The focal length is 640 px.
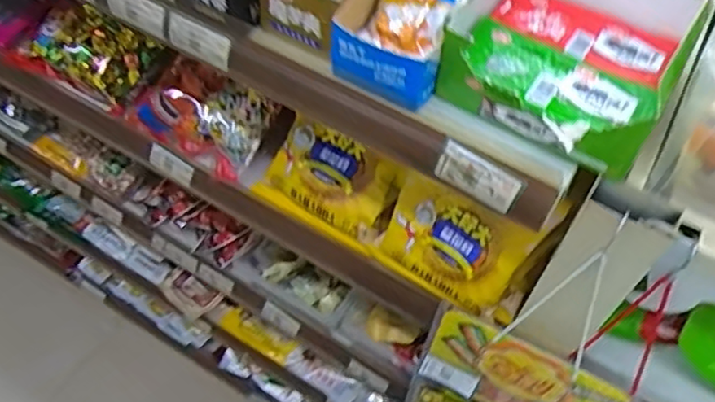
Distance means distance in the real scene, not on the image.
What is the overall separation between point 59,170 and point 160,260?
0.928 feet

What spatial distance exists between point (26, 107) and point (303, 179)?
1.806 ft

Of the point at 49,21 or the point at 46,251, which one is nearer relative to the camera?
the point at 49,21

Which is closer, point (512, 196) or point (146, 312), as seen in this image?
point (512, 196)

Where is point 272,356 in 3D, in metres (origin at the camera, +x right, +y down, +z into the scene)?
(-0.145, 0.266, 1.107)

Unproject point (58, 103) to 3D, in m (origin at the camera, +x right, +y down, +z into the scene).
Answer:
(-0.356, -0.116, 0.770)

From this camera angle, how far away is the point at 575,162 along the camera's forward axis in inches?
17.16

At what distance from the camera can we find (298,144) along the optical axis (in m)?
0.645

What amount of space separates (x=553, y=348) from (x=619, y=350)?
71mm

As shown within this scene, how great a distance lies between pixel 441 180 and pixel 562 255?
0.108 metres

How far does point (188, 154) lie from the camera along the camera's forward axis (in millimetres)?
689

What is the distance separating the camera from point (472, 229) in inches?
22.89

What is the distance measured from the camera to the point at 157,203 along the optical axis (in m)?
0.887

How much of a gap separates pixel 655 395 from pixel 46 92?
0.728m

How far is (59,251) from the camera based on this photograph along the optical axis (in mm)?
1393

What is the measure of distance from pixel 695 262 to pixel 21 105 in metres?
0.917

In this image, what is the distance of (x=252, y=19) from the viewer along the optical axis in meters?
0.483

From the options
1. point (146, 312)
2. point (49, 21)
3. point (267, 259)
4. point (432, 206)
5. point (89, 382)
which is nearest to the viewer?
point (432, 206)

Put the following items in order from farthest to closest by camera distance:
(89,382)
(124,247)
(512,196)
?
(89,382) → (124,247) → (512,196)

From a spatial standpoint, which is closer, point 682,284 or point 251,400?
point 682,284

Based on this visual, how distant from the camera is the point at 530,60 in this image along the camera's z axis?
455 mm

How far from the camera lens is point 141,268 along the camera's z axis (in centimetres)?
117.6

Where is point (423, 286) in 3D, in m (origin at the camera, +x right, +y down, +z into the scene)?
(0.064, 0.082, 0.615)
